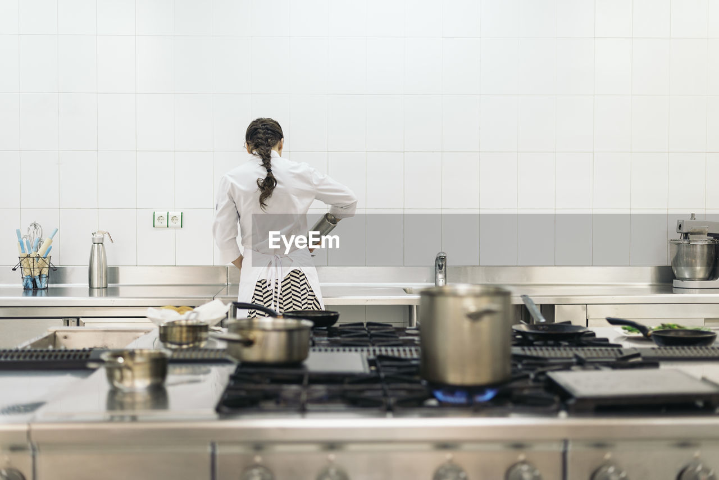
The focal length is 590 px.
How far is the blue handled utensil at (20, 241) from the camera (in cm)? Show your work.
Opposite edges: (17, 229), (22, 253)
Real span: about 13.4 cm
Apparent span = sqrt((22 - 17)^2 + (253 - 229)^2) = 25 px
Depth = focal length * real span / apparent span = 590 * 13.4 / 25 = 316.2 cm
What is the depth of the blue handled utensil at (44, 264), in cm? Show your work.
Opposite edges: (49, 246), (43, 288)
Real span: about 22.6 cm
Apparent span = sqrt((49 - 43)^2 + (288 - 246)^2) = 42 px
Depth = focal length * real span / apparent span = 590 * 22.6 / 42 = 317.5 cm
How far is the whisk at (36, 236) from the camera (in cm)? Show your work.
Opposite edges: (32, 222), (40, 246)
Real span: about 14.4 cm
Apparent span = sqrt((40 - 32)^2 + (246 - 222)^2) = 25 px
Depth = focal length * real span / apparent span = 590 * 14.4 / 25 = 339.8 cm
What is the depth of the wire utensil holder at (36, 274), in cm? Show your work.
Opposite edges: (12, 269), (55, 269)
Real span: about 23.1 cm
Apparent span = 55 - 12 = 43 px
Depth = focal length * real span / apparent span = 590 * 23.1 / 43 = 317.0 cm
